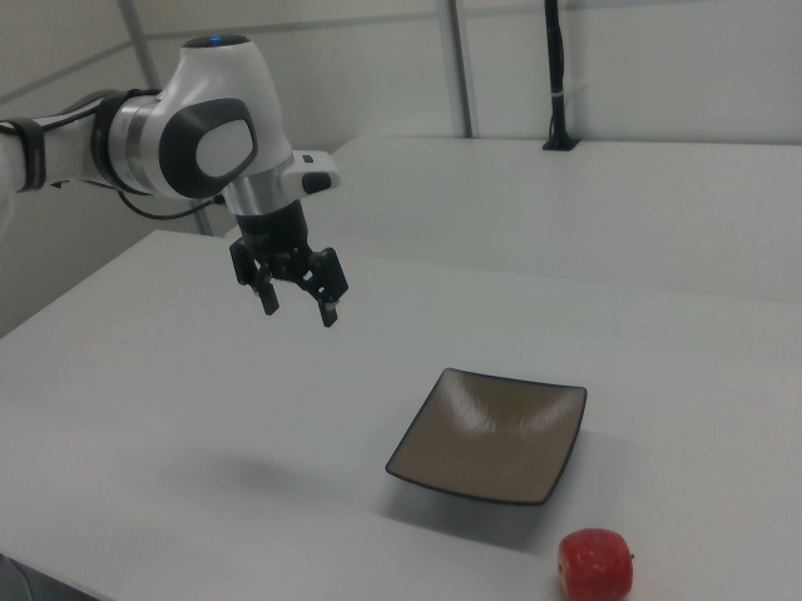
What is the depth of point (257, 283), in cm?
94.1
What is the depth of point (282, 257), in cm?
89.0
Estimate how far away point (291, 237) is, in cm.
85.9
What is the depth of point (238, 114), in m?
0.738
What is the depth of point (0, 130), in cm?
66.2
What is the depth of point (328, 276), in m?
0.872
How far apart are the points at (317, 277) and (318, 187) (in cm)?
11.7
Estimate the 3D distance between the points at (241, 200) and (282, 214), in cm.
4.9
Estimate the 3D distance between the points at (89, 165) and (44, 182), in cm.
5.2
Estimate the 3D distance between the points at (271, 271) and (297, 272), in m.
0.043
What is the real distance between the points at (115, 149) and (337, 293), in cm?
29.0
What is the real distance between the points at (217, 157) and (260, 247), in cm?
15.7
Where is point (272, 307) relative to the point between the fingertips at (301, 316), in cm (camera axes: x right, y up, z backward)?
-3.9, 1.1, -1.7
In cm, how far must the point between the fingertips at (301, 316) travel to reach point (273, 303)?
4.5
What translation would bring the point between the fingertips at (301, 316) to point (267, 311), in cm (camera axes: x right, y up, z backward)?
-4.4, 0.6, -1.0
